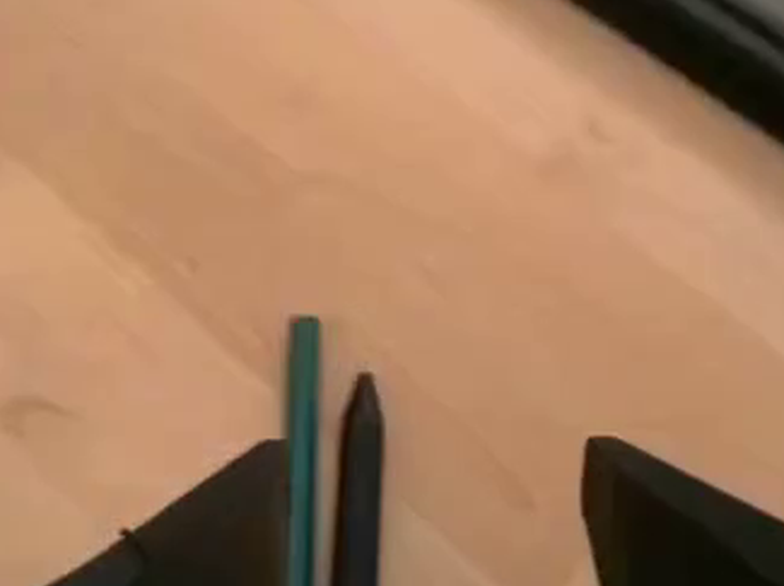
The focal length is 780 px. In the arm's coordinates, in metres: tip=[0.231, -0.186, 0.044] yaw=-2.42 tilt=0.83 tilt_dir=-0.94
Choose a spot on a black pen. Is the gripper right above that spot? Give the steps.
Black pen: pixel (353, 575)
Where the gripper would land: (385, 551)
Offset right in the picture ≈ -0.006 m
Offset up in the picture ≈ -0.005 m
Picture right, in the arm's axes = (cos(yaw), sin(yaw)) = (cos(-2.42), sin(-2.42)) = (-0.751, -0.661)
Picture up, in the arm's axes = (-sin(yaw), cos(yaw)) = (0.661, -0.751)
Move = offset right × picture right + offset up × picture up = -0.006 × (-0.751, -0.661) + (-0.005) × (0.661, -0.751) = (0.001, 0.008) m
Goal = tip + move = (0.231, -0.186) + (0.001, 0.008) = (0.232, -0.178) m
Length of the move = √(0.001² + 0.008²) = 0.008 m
Lined up (within 0.02 m)? 0.008 < 0.02, so yes
